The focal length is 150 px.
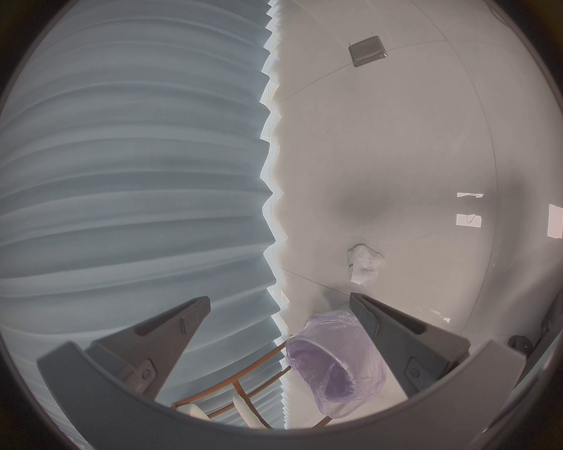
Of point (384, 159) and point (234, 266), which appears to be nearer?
point (384, 159)

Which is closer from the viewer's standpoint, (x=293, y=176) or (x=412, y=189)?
(x=412, y=189)

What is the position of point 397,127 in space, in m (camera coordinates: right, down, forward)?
(0.283, -0.236, 0.276)

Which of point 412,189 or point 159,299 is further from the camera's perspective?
point 159,299

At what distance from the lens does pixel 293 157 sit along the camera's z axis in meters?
0.550

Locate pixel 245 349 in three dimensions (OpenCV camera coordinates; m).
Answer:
(-0.182, 0.627, 0.611)

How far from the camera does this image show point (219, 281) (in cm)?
55.6

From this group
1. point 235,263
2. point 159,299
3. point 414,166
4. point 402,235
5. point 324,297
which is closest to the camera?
point 414,166

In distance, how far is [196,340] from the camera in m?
0.458

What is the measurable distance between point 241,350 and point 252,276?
0.401 metres

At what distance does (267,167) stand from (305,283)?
0.537 metres

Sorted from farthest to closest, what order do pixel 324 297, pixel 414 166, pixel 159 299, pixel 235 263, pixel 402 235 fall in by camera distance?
1. pixel 235 263
2. pixel 324 297
3. pixel 159 299
4. pixel 402 235
5. pixel 414 166

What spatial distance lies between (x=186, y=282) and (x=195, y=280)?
33 mm

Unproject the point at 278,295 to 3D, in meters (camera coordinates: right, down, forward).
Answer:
(-0.016, 0.382, 0.769)

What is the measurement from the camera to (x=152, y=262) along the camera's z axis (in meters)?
0.368

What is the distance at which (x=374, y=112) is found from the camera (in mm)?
307

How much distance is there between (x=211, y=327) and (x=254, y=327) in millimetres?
281

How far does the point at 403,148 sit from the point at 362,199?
16.9 centimetres

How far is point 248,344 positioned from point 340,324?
61.0 cm

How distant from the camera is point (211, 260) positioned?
55.8 centimetres

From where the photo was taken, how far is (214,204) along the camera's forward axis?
530mm

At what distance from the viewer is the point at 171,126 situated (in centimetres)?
35.8

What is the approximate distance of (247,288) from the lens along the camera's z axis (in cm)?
61.1
